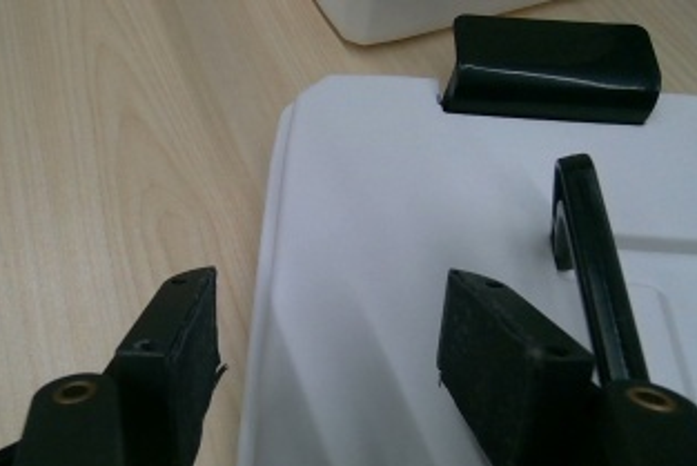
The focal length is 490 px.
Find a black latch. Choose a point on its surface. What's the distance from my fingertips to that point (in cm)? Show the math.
Where the fingertips would meet: at (320, 295), depth ≈ 11.2 cm
Black latch: at (546, 68), depth ≈ 15.7 cm
Ahead = object depth - fingertip depth = 15.7 - 11.2 = 4.5 cm
Right of the fingertips ≈ 7.8 cm
Down from the fingertips ≈ -7.1 cm
Straight-line distance = sqrt(ahead^2 + right^2 + down^2) = sqrt(4.5^2 + 7.8^2 + (-7.1)^2) = 11.5 cm
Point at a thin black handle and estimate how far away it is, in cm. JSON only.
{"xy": [591, 235], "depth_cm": 10.4}
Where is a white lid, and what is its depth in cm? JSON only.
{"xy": [433, 168], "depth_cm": 15.4}
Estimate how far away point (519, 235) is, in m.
0.144
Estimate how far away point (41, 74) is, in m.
0.206
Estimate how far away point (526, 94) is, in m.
0.159
